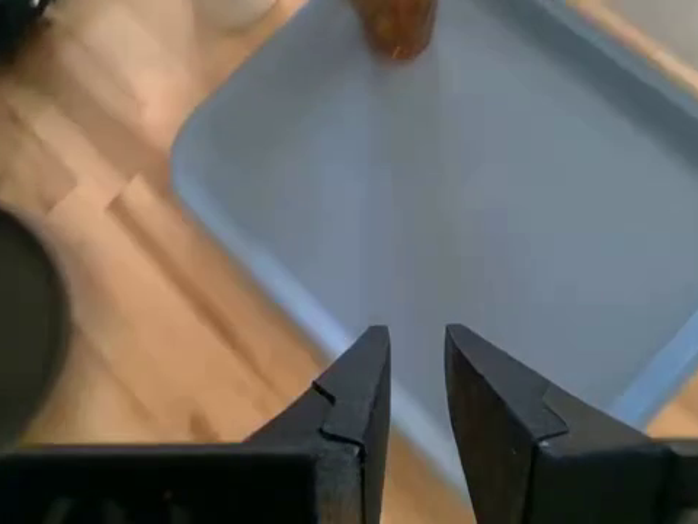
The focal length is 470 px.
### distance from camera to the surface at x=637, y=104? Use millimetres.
Approx. 381 millimetres.

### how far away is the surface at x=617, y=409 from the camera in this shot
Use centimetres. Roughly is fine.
Approx. 35 centimetres.

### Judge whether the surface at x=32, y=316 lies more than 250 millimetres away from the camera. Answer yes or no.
Yes.

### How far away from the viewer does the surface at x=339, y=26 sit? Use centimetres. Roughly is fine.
Approx. 45 centimetres.

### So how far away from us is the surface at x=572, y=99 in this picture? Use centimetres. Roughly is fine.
Approx. 40 centimetres.

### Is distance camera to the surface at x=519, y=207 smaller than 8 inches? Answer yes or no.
No.

